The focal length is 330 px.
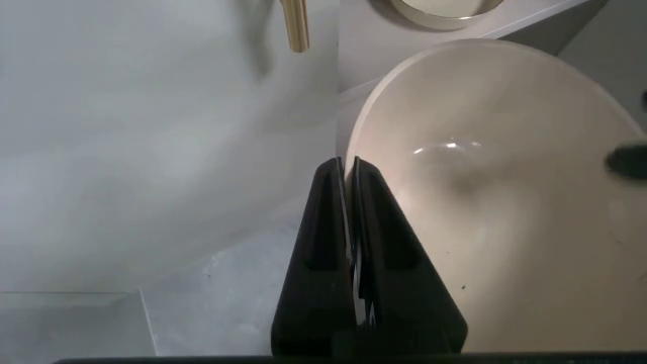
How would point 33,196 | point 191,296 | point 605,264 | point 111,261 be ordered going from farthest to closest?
1. point 191,296
2. point 111,261
3. point 33,196
4. point 605,264

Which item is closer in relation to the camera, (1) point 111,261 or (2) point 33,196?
(2) point 33,196

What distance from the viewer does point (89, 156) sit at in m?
0.21

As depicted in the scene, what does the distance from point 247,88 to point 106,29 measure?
9.1 cm

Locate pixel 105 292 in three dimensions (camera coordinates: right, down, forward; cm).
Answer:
(-32.3, 16.2, 48.3)

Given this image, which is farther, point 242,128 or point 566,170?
point 242,128

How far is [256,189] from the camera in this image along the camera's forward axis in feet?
1.30

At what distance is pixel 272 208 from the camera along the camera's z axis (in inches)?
19.42

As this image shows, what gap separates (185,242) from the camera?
0.44 m

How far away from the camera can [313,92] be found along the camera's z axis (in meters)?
0.27

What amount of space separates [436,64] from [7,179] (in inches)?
9.78

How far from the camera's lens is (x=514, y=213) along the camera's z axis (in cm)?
17.2

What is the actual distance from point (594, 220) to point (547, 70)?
0.07m

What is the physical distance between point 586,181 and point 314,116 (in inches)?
8.32

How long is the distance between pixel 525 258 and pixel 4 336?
513 millimetres

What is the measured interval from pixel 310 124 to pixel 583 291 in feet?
0.79

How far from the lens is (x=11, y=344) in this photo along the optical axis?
0.36 meters

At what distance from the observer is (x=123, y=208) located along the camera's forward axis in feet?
0.95

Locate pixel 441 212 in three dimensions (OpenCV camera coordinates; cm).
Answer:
(6.3, 1.5, 17.4)

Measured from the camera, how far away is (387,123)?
0.15 m

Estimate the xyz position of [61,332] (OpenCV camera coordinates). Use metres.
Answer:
(-0.352, 0.199, 0.435)

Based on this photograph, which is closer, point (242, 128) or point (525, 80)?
point (525, 80)

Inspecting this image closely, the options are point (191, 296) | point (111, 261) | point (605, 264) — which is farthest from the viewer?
point (191, 296)
